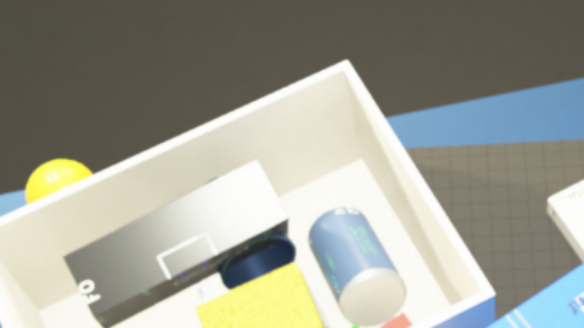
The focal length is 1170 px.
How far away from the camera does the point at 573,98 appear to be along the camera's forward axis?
4.318 ft

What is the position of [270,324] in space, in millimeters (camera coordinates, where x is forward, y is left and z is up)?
(1073, 19, -147)

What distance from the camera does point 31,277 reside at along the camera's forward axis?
1220mm

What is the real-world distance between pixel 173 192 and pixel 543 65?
142.0 centimetres

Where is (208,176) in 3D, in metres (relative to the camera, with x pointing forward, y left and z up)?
(1.215, 0.085, -0.012)

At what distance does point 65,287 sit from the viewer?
125.9 cm

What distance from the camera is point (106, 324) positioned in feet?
3.60

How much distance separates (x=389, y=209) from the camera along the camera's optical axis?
1271 mm

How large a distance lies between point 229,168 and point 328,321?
189mm

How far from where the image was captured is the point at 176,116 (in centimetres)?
252.6

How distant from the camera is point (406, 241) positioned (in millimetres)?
1247

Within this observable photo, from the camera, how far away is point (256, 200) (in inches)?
42.66

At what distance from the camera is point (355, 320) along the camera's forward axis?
3.546 feet

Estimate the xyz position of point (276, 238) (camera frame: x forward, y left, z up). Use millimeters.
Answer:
(1126, 15, -71)
